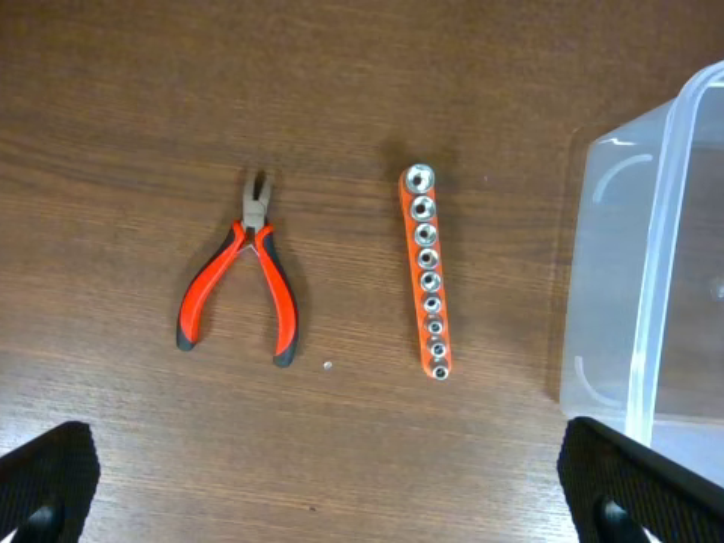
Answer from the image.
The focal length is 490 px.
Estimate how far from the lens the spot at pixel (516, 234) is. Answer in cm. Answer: Around 29.0 centimeters.
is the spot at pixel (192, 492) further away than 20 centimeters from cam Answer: Yes
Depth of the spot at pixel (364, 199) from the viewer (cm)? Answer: The camera is 28.6 centimeters from the spot at pixel (364, 199).
